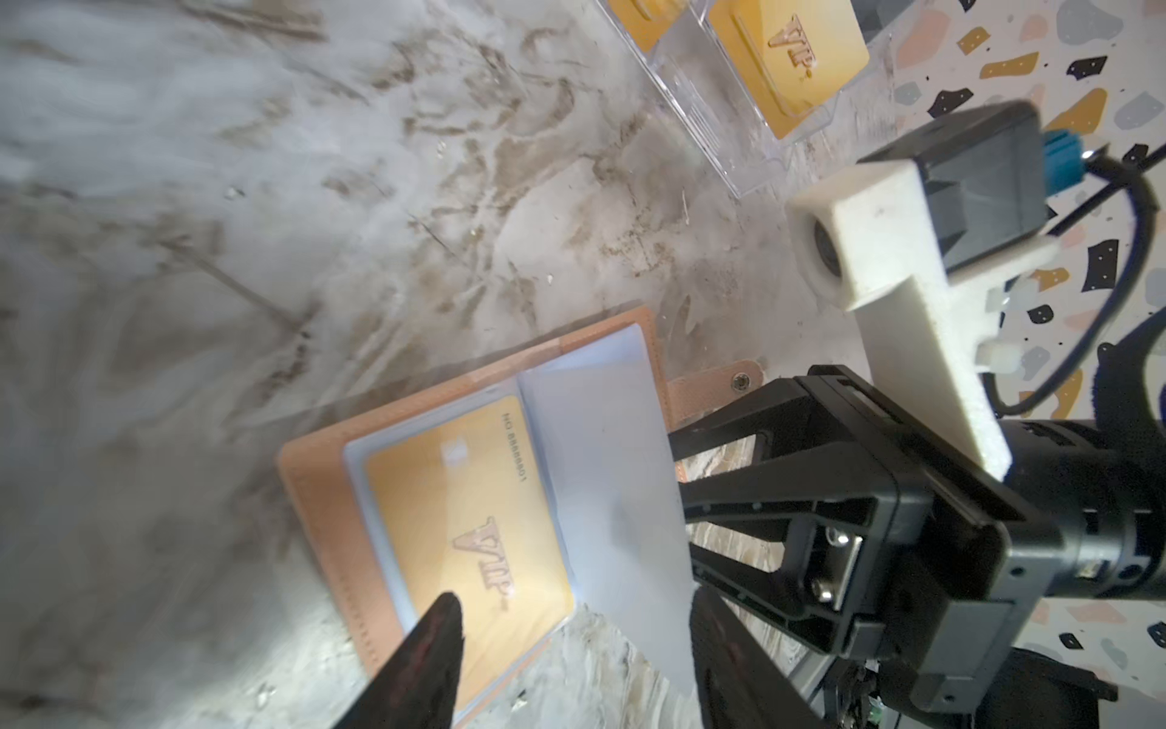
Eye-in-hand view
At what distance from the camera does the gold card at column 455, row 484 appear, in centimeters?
14.0 centimeters
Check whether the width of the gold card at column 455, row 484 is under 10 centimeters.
yes
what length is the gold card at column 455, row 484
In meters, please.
0.090 meters
